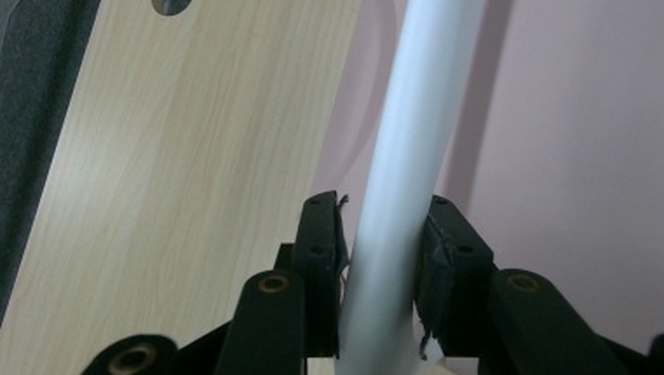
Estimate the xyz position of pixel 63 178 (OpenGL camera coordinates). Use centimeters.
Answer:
(-27.9, 0.9, -39.8)

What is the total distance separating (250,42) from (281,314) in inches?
14.25

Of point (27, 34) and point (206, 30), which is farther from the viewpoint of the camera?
point (27, 34)

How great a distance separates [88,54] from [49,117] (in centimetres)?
96.6

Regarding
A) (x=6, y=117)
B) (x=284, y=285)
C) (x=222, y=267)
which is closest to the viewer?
(x=284, y=285)

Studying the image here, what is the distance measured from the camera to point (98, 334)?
36.7 cm

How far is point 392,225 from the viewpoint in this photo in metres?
0.091

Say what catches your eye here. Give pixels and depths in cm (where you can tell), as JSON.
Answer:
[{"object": "white tube", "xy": [403, 177], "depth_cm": 9.0}, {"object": "pink lid", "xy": [603, 143]}]

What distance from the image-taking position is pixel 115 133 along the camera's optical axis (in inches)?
15.45

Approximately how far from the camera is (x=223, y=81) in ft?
1.238

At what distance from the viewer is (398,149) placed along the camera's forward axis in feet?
0.296

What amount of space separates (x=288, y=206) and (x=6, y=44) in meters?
1.424

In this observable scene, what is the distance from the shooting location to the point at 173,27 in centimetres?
40.2

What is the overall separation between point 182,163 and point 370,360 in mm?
325

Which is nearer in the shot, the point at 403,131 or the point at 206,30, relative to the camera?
the point at 403,131

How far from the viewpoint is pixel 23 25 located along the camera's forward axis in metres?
1.236

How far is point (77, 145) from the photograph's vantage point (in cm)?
40.0

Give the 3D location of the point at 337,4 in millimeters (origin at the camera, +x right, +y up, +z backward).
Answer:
(5, 176, -365)
